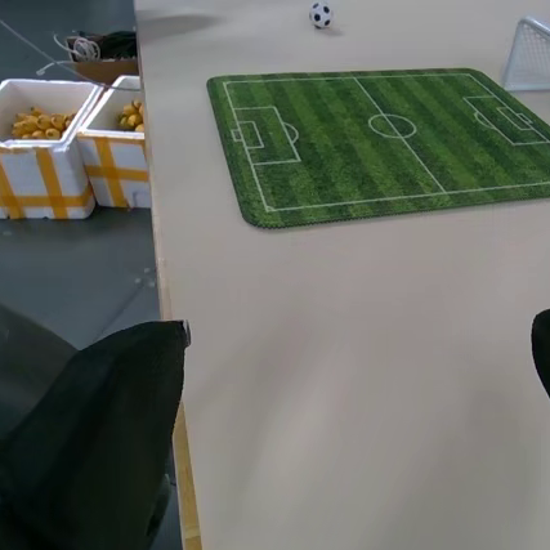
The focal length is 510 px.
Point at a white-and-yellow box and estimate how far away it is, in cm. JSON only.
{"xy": [99, 135], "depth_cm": 137.5}
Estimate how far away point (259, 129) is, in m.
0.332
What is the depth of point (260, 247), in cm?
24.8
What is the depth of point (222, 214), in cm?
26.6
